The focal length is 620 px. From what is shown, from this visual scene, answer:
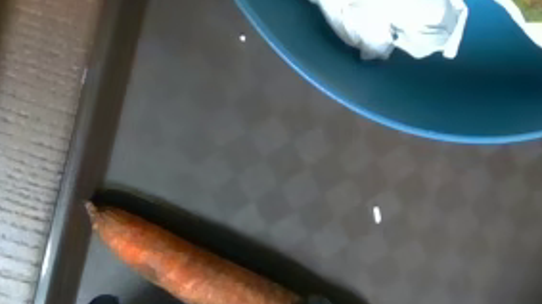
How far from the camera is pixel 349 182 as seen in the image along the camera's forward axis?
0.25m

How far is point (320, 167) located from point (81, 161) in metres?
0.09

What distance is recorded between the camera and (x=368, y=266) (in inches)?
10.19

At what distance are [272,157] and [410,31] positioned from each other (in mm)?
67

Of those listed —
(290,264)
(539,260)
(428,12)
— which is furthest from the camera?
(539,260)

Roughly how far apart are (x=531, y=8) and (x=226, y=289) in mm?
141

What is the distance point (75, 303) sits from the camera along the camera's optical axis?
0.756 feet

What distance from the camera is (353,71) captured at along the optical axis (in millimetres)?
211

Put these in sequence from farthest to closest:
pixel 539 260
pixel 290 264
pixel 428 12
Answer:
pixel 539 260 > pixel 290 264 > pixel 428 12

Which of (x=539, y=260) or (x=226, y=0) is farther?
(x=539, y=260)

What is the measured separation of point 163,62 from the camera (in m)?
0.22

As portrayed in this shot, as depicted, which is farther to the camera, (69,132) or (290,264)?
(290,264)

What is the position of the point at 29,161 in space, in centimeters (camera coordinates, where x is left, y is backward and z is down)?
(8.7, -21.7, 0.4)

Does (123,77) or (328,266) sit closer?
(123,77)

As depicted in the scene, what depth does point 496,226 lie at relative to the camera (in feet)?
0.89

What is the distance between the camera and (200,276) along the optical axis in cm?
22.1

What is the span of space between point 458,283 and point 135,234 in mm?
139

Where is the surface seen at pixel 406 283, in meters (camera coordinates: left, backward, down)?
(-0.054, -0.265, 0.053)

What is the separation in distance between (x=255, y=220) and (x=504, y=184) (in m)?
0.10

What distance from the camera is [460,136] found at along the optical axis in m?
0.20

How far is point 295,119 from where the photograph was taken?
236 millimetres

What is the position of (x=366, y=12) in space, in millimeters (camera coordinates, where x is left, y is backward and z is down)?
(-32, -212, -47)

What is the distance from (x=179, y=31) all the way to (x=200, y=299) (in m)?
0.10
